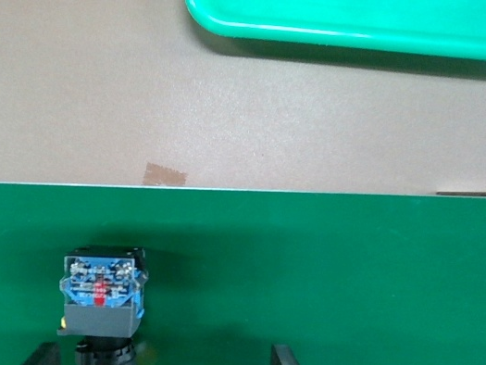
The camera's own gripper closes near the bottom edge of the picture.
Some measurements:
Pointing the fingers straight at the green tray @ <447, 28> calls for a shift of 0.178 metres to the right and 0.178 metres up.
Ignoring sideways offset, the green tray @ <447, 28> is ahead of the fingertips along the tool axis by 0.087 metres.
